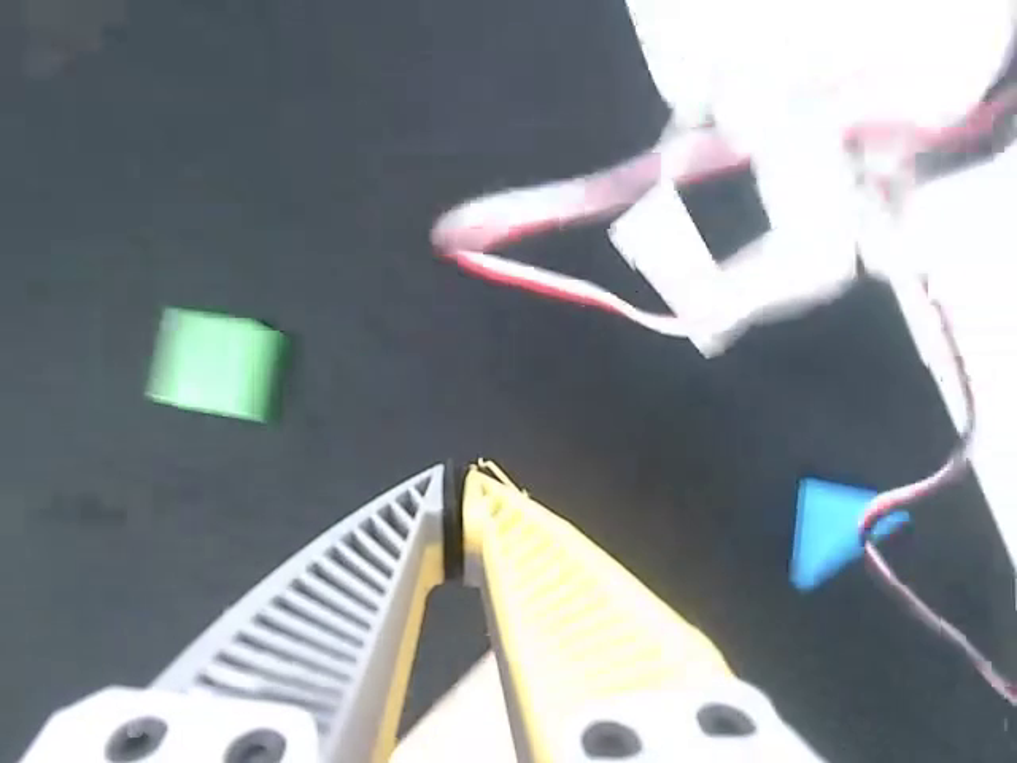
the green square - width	2.0 inches.
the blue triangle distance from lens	9.7 inches.
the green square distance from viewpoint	10.6 inches.
